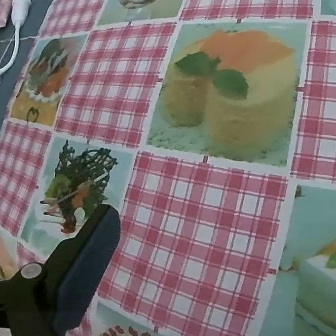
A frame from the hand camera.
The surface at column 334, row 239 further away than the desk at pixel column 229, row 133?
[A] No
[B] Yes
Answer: A
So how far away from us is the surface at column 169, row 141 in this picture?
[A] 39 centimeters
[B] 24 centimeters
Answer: B
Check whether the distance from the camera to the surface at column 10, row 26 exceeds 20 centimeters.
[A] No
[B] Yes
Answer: B
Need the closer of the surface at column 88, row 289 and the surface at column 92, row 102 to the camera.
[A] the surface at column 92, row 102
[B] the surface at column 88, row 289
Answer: B
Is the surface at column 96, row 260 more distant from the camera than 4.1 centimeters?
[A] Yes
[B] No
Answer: A
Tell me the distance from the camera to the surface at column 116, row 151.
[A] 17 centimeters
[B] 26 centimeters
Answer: B
